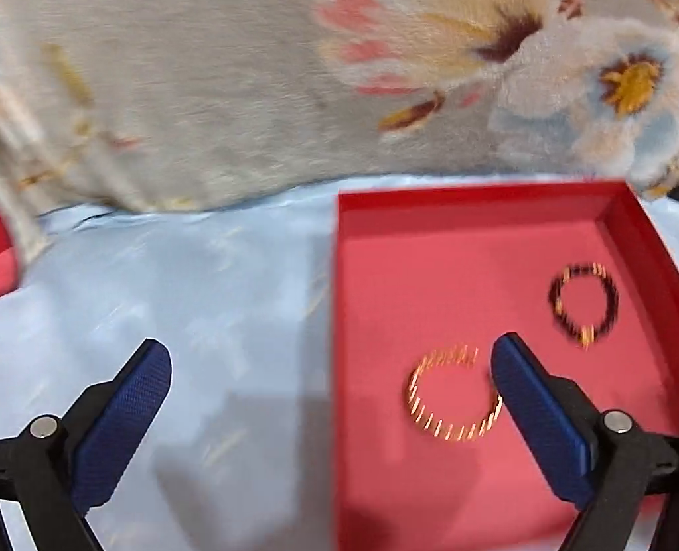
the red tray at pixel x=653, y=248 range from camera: 24.4 cm
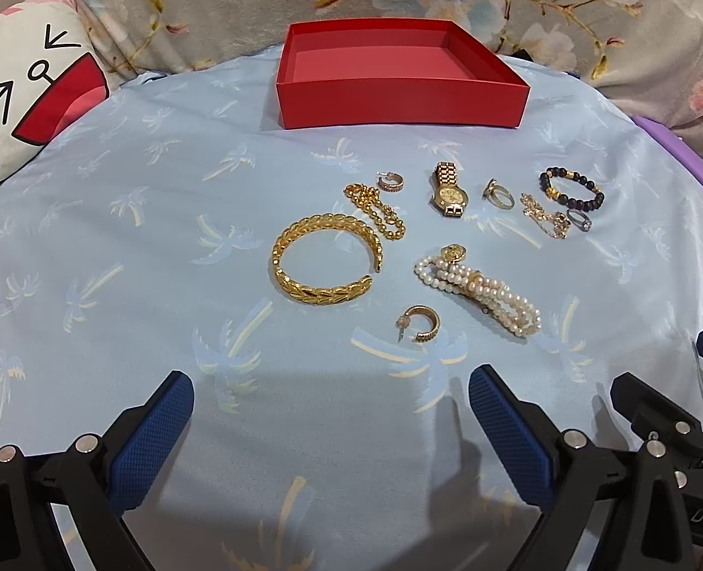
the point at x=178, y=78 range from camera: 38.5 cm
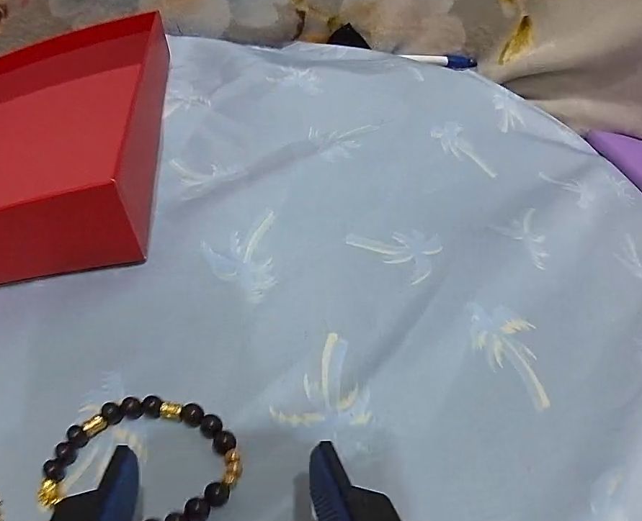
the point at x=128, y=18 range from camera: 31.0 cm
